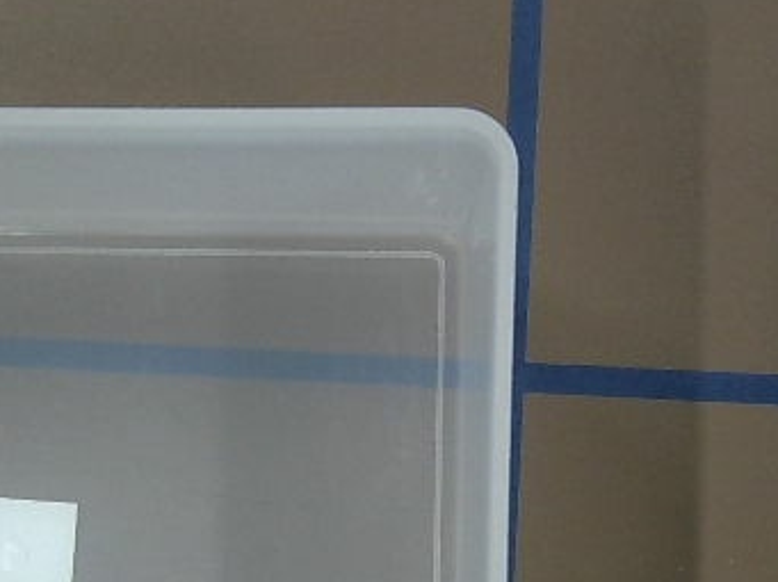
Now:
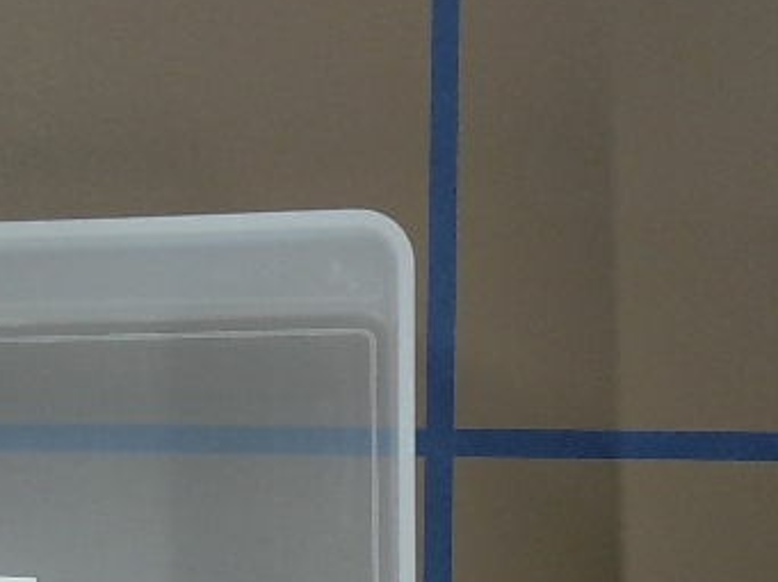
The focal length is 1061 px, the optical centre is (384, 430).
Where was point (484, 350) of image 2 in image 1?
[561, 280]
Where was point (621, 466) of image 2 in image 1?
[703, 409]
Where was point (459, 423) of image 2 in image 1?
[531, 357]
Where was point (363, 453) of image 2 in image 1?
[429, 384]
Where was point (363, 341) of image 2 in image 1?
[432, 265]
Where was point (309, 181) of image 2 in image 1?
[380, 91]
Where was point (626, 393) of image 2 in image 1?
[710, 331]
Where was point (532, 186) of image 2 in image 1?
[620, 105]
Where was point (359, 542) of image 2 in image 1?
[420, 478]
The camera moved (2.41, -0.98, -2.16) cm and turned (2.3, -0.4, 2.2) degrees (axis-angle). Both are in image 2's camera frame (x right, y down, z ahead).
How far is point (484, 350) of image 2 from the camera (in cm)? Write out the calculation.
Match in image 1: (561, 280)
Lens distortion: small
With the camera's turn undone = (561, 280) rotated by (-2.3, 0.4, -2.2) degrees = (563, 316)
Shift in x = 563 - 484 = 79 px
Pixels from centre = 563 - 384 = 179 px
Depth = (focal length × move right - pixels from centre × move ahead) / shift = (1061 × 2.41 - 179 × (-2.16)) / 79 = (2557.01 - (-386.64)) / 79 = 2943.65 / 79 = 37.3 cm
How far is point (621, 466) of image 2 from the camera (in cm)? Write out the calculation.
Match in image 1: (703, 409)
Lens distortion: small
With the camera's turn undone = (703, 409) rotated by (-2.3, 0.4, -2.2) degrees = (711, 439)
Shift in x = 711 - 621 = 90 px
Pixels from centre = 711 - 384 = 327 px
Depth = (focal length × move right - pixels from centre × move ahead) / shift = (1061 × 2.41 - 327 × (-2.16)) / 90 = (2557.01 - (-706.32)) / 90 = 3263.33 / 90 = 36.3 cm
